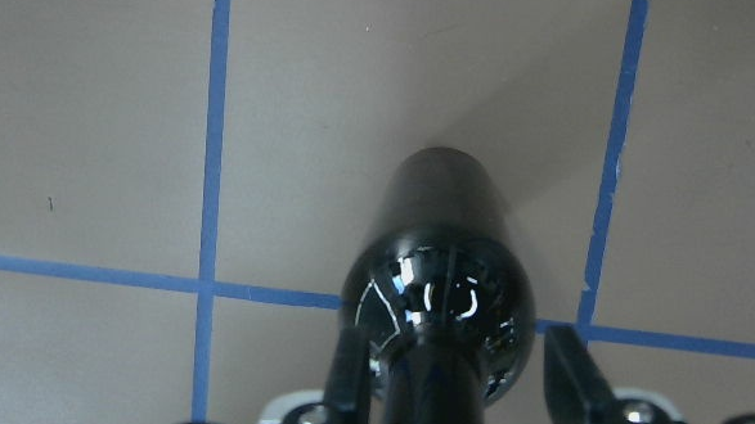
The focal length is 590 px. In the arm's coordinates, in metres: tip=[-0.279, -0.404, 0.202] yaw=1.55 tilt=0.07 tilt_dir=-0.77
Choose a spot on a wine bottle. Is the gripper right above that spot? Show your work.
Wine bottle: at (439, 288)
Spot straight below the gripper: (455, 360)
Offset right in the picture ≈ -0.004 m
Offset up in the picture ≈ 0.007 m
Picture right, in the arm's axes = (cos(yaw), sin(yaw)) = (cos(1.55), sin(1.55)) = (0.021, 1.000)
Picture up, in the arm's axes = (-sin(yaw), cos(yaw)) = (-1.000, 0.021)
Move = offset right × picture right + offset up × picture up = -0.004 × (0.021, 1.000) + 0.007 × (-1.000, 0.021) = (-0.007, -0.004) m
Target = tip + move = (-0.279, -0.404) + (-0.007, -0.004) = (-0.286, -0.408) m
Distance to move = √((-0.007)² + (-0.004)²) = 0.008 m
Lined up (within 0.02 m)? 0.008 < 0.02, so yes
